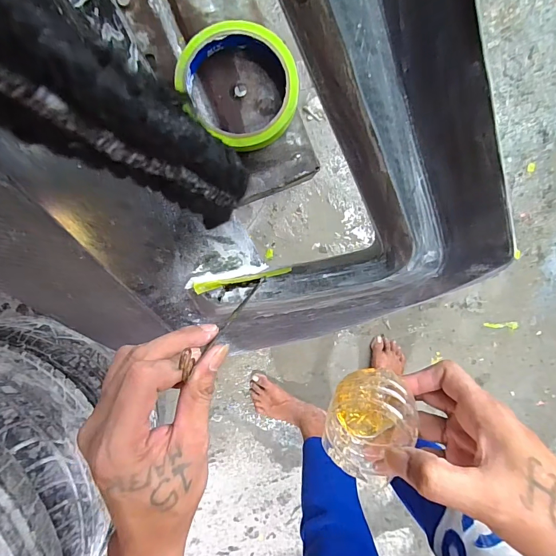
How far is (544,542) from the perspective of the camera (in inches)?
7.32

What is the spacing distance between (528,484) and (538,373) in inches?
41.34

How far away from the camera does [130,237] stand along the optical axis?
0.913 ft

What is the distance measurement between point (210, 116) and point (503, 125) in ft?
3.221

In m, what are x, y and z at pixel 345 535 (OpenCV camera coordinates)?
(0.112, 0.429, 0.614)

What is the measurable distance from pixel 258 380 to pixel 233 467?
10.74 inches

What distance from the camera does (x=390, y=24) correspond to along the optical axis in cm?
17.0

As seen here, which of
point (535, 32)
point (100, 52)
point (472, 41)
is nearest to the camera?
point (472, 41)

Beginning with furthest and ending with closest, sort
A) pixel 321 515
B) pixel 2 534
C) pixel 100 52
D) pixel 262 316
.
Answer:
pixel 321 515 → pixel 2 534 → pixel 262 316 → pixel 100 52

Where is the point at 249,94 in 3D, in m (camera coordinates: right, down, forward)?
(-0.024, -0.150, 0.302)

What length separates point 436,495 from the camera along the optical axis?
0.641 feet

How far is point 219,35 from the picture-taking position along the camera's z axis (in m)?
0.279

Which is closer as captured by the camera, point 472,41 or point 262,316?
point 472,41

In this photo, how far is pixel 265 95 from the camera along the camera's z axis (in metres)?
0.303

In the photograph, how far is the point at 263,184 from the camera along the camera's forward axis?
1.013ft

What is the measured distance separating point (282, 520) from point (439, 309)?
0.757m

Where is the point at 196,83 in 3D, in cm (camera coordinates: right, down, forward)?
(-6.7, -16.0, 30.3)

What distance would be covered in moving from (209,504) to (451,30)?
121.7 cm

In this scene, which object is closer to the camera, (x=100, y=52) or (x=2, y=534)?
(x=100, y=52)

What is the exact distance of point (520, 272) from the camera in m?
1.016

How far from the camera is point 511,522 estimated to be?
0.189 metres

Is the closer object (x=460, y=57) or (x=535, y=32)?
(x=460, y=57)

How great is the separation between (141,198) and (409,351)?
0.941 m
